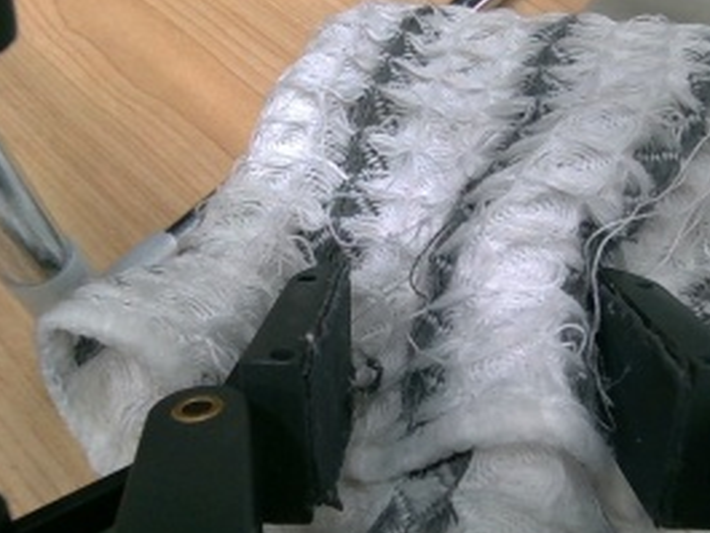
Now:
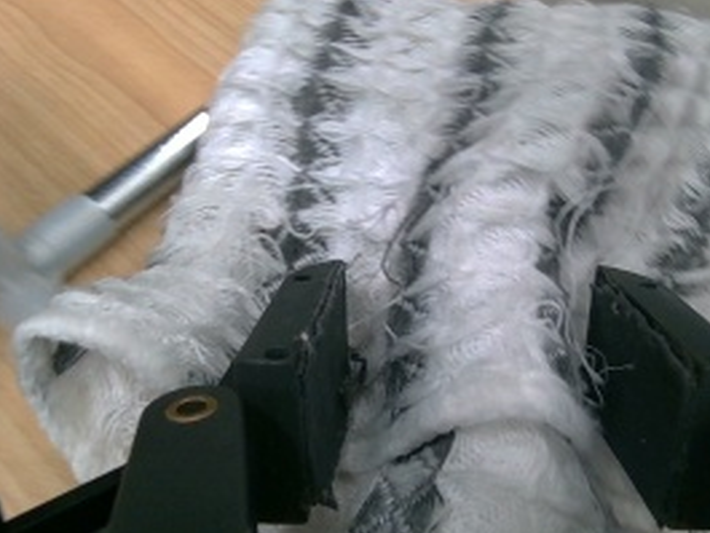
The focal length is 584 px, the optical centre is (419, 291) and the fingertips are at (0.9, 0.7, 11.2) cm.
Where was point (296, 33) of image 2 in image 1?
[359, 45]
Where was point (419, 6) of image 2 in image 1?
[482, 24]
